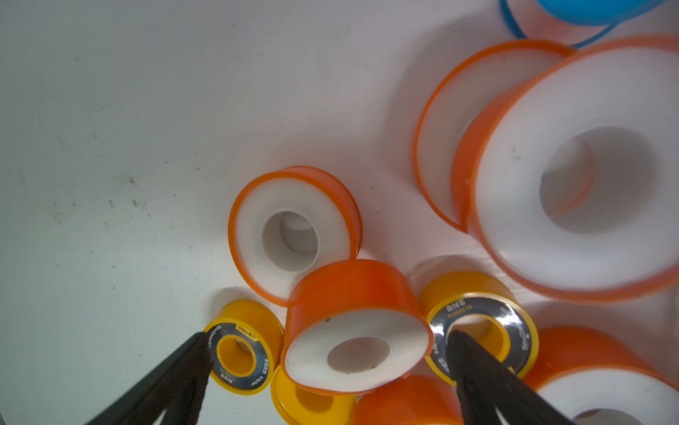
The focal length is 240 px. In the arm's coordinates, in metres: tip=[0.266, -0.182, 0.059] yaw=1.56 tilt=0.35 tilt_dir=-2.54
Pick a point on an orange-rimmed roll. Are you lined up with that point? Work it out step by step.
Orange-rimmed roll: at (295, 226)
Where the gripper would land: (339, 332)
Offset right in the image ~ -0.036 m
Offset up in the image ~ 0.031 m
Image right, in the arm's axes = (cos(yaw), sin(yaw)) = (cos(1.56), sin(1.56)) = (0.011, 1.000)
Image up, in the arm's axes = (-sin(yaw), cos(yaw)) = (-1.000, 0.011)
Move = offset right * image right + offset up * image up = -0.036 * (0.011, 1.000) + 0.031 * (-1.000, 0.011) = (-0.031, -0.036) m
Target = tip + move = (0.266, -0.182) + (-0.031, -0.036) = (0.235, -0.218) m
Length of the move = sqrt((-0.031)**2 + (-0.036)**2) = 0.048 m
Lined up (within 0.02 m)? 0.048 >= 0.02, so no
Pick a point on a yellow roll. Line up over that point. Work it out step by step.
Yellow roll: at (246, 329)
Where the gripper would land: (339, 332)
Offset right in the image ~ -0.065 m
Offset up in the image ~ -0.030 m
Image right, in the arm's axes = (cos(yaw), sin(yaw)) = (cos(1.56), sin(1.56)) = (0.011, 1.000)
Image up, in the arm's axes = (-sin(yaw), cos(yaw)) = (-1.000, 0.011)
Move = offset right * image right + offset up * image up = -0.065 * (0.011, 1.000) + (-0.030) * (-1.000, 0.011) = (0.029, -0.065) m
Target = tip + move = (0.266, -0.182) + (0.029, -0.065) = (0.295, -0.247) m
Length of the move = sqrt(0.029**2 + (-0.065)**2) = 0.071 m
Lined up to begin with (within 0.02 m)? 0.071 >= 0.02, so no
